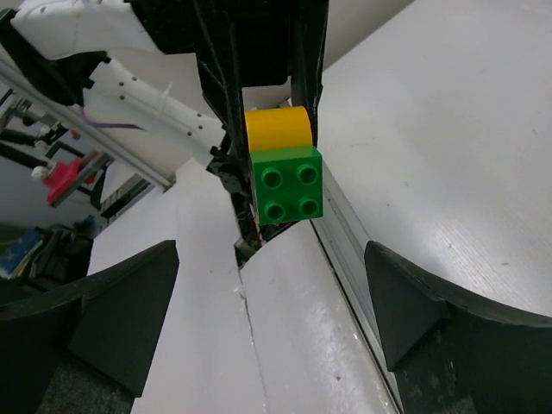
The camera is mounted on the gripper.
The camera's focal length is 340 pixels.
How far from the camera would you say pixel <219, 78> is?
8 inches
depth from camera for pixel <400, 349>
4 inches
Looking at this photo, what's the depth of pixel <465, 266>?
15 inches
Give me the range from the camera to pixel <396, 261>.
5 inches
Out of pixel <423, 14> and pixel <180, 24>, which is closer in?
pixel <180, 24>
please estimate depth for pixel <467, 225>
16 inches
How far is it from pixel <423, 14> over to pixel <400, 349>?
29 inches
